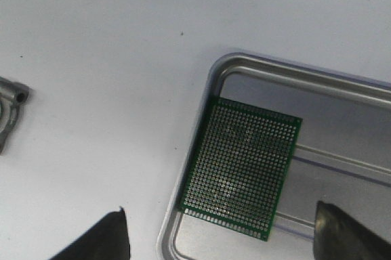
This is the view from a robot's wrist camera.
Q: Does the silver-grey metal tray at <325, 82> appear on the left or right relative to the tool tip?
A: right
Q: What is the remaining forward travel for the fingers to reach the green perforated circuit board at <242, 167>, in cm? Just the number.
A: 10.0
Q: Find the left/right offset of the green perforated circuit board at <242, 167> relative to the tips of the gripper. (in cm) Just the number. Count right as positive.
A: 1.4
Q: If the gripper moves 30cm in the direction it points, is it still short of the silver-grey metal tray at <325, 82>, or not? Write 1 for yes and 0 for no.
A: 0
